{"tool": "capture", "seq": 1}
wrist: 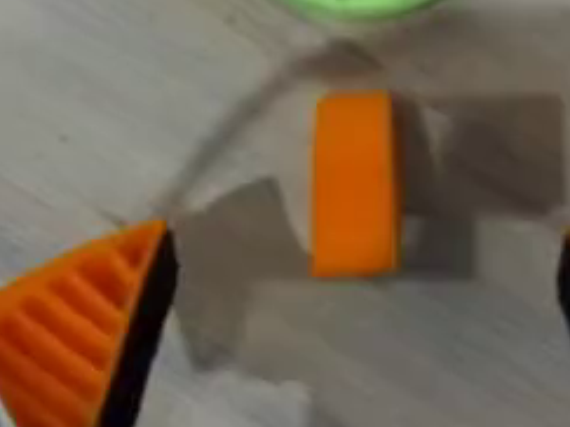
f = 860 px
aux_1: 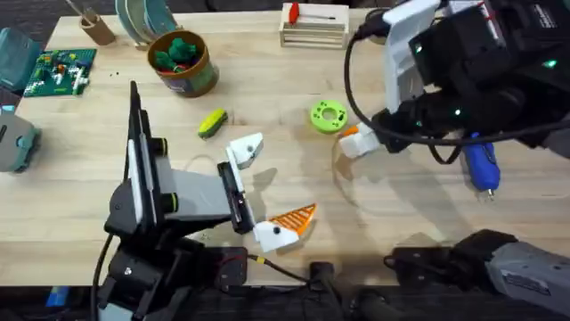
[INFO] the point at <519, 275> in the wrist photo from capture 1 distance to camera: 27.3 centimetres.
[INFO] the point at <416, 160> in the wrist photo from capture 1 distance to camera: 27.1 centimetres.
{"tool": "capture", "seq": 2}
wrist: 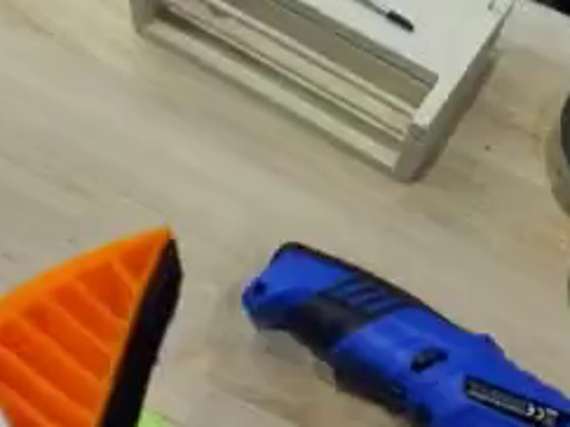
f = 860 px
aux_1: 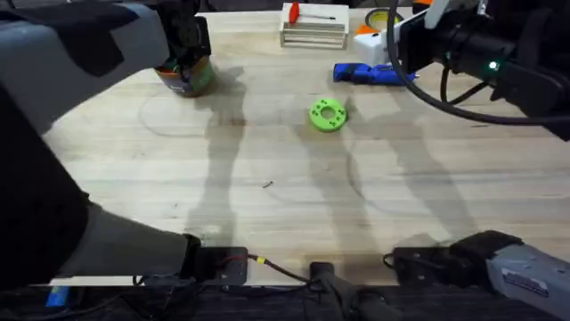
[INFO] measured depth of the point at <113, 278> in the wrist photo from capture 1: 18.5 centimetres.
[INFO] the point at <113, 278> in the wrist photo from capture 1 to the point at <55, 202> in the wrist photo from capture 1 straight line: 11.5 centimetres.
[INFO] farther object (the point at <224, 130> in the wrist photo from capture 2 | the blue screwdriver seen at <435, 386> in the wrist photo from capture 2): The point at <224, 130> in the wrist photo from capture 2.
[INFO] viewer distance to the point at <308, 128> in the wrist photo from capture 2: 48.1 centimetres.
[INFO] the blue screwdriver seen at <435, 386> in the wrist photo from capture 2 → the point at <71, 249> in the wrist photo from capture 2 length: 19.2 centimetres.
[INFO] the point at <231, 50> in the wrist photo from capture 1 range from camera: 27.4 centimetres.
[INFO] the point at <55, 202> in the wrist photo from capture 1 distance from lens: 29.1 centimetres.
